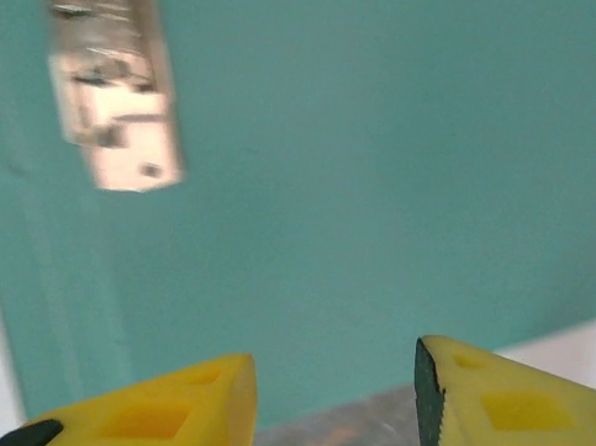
In image coordinates, is the clip located right or left of the green folder?
left
Assess: does a 7 centimeters forward motion of the gripper take the fingertips past the clip?
No.
To narrow the gap to the green folder, which vertical direction should the gripper move in the picture?
up
Determine whether a 28 centimeters forward translation of the gripper moves the fingertips beyond the point level with the green folder.
Yes.
